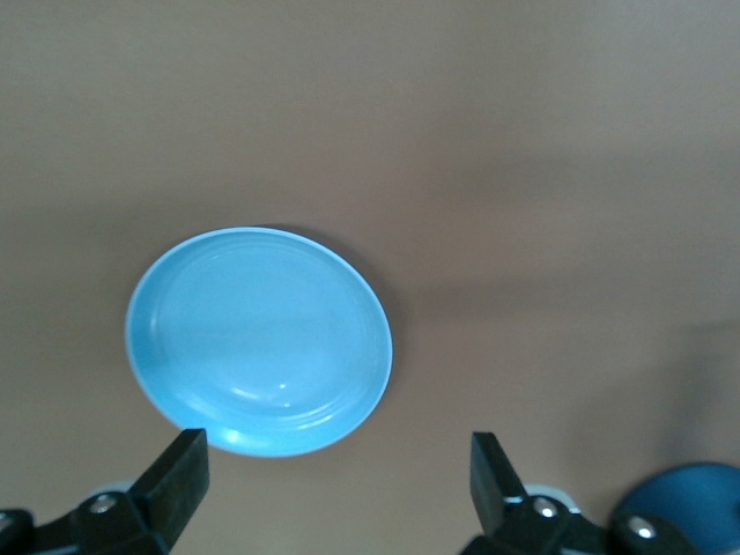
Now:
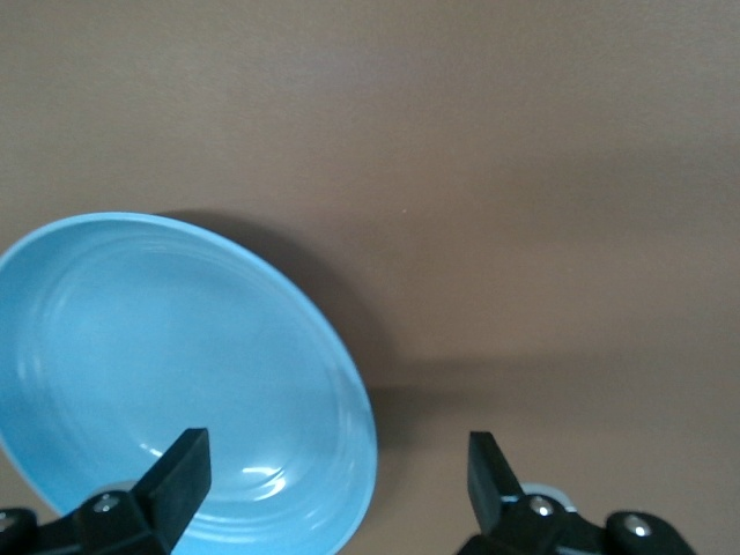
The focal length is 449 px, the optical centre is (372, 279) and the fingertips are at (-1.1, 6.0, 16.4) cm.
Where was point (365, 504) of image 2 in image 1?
[384, 386]
